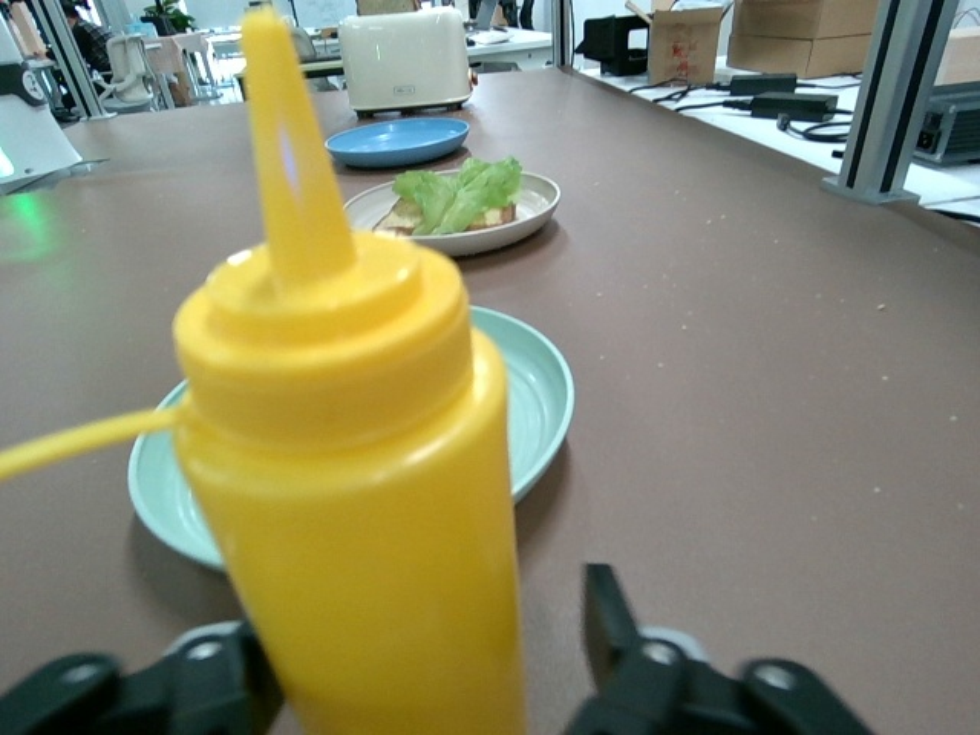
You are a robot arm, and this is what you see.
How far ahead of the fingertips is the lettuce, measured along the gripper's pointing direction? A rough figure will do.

36 cm

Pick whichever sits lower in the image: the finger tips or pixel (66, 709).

pixel (66, 709)

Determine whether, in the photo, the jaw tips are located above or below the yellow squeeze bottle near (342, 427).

below

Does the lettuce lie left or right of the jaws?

left

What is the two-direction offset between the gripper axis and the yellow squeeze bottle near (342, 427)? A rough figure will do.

left: 1 cm; up: 6 cm

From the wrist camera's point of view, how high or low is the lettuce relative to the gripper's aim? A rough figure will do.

up: 16 cm

